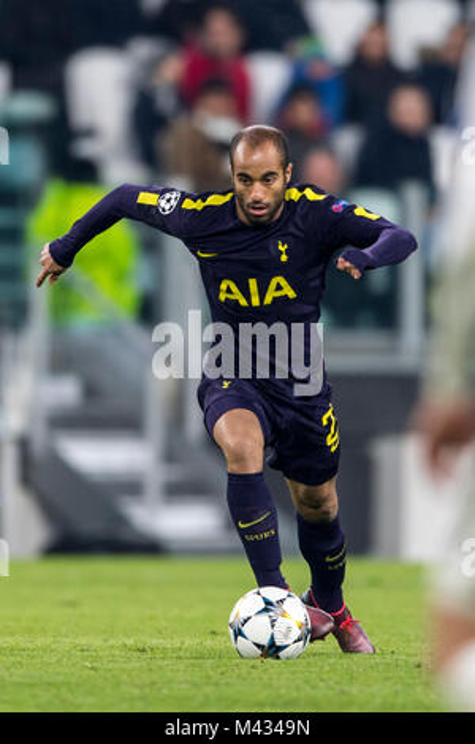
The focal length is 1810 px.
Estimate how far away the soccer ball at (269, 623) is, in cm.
591.0
